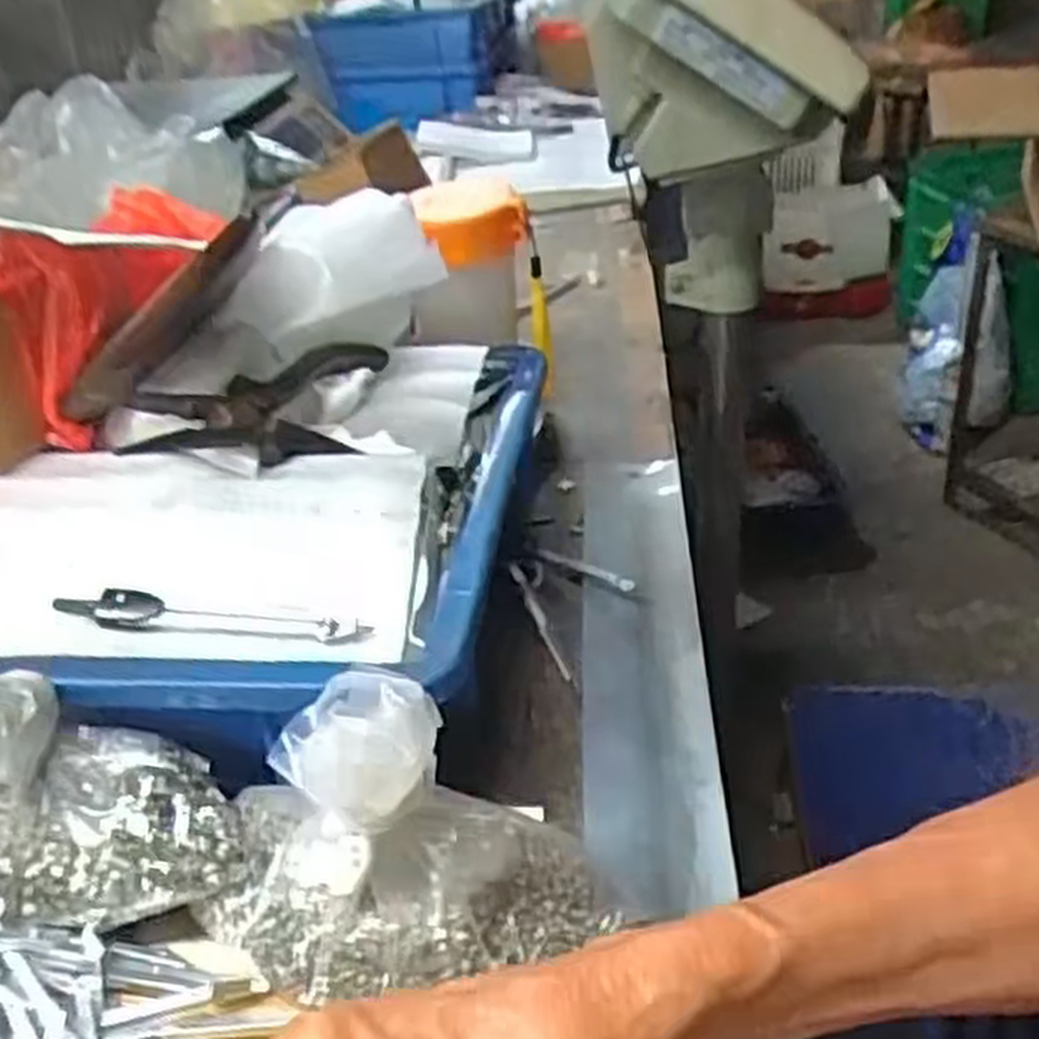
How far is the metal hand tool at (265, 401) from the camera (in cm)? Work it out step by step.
Edges: (127, 406), (387, 363)
Real span parallel to the image plane: about 11.1 cm
Span in pixels = sqrt((387 - 127)^2 + (406 - 363)^2) = 264 px
Focal length: about 1090 px
Depth = focal length * real span / span in pixels = 1090 * 11.1 / 264 = 45.8 cm
